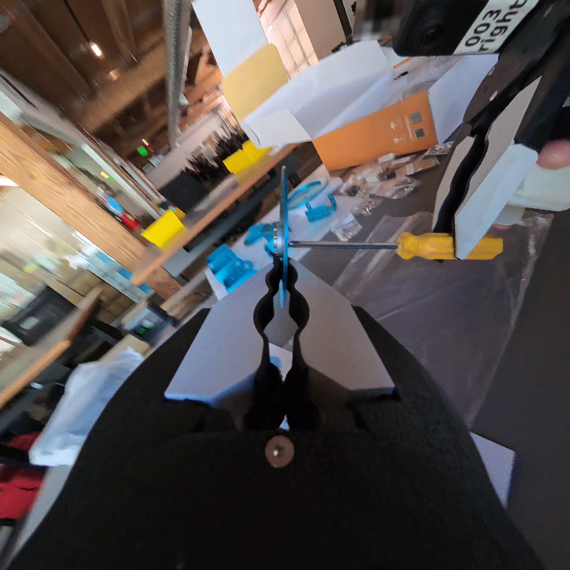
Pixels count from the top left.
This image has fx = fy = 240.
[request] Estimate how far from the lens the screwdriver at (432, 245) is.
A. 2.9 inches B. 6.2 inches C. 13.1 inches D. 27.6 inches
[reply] B.
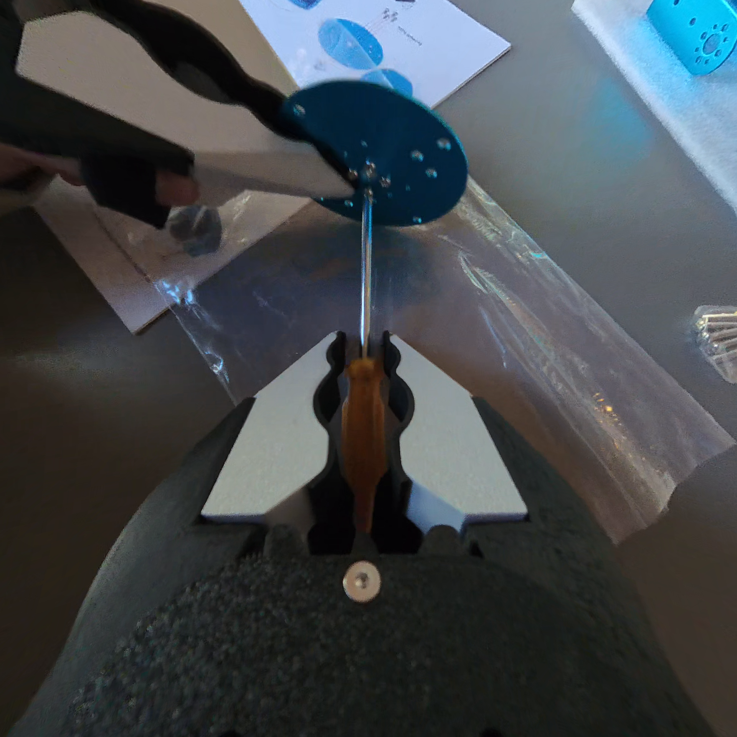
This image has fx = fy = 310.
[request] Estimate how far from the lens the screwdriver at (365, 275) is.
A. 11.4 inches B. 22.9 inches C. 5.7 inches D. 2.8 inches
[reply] C.
